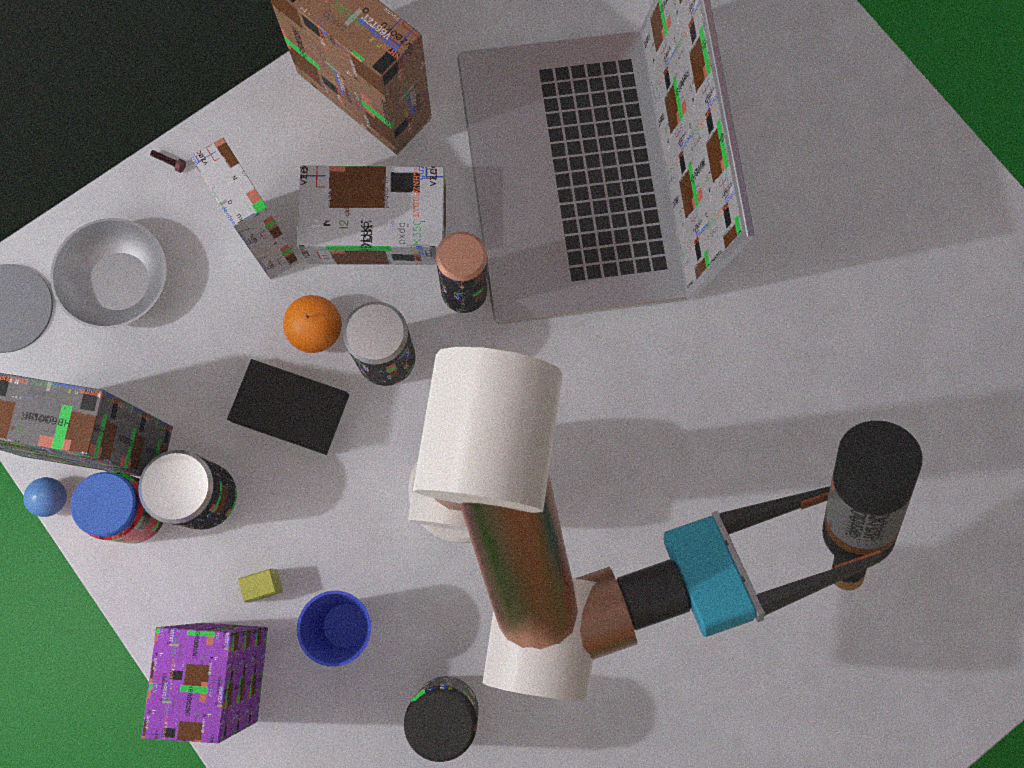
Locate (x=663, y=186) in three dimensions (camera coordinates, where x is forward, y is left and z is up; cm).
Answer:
(122.8, -17.6, 23.0)

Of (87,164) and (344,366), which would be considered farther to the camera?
(87,164)

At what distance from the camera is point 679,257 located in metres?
1.211

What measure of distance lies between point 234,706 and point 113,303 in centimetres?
47.9

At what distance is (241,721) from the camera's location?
1.038m

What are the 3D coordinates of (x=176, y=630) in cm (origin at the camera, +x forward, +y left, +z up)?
(97.1, 30.8, -22.7)

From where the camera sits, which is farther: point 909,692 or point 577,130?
point 577,130

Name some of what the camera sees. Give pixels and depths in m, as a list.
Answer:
- bolt (170, 161): 1.223 m
- ball (45, 497): 1.115 m

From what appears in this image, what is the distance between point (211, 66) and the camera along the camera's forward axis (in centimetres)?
165.6

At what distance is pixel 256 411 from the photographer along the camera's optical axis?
1156 mm

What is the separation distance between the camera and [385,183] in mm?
1165

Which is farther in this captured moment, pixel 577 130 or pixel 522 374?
pixel 577 130

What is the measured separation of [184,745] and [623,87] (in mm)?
1356

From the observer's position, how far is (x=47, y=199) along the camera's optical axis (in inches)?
65.82

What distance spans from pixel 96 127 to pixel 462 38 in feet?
2.152

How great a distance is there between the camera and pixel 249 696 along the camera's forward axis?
1066 millimetres

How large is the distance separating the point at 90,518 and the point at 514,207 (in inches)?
22.29

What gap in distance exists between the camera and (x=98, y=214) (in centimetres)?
122.0
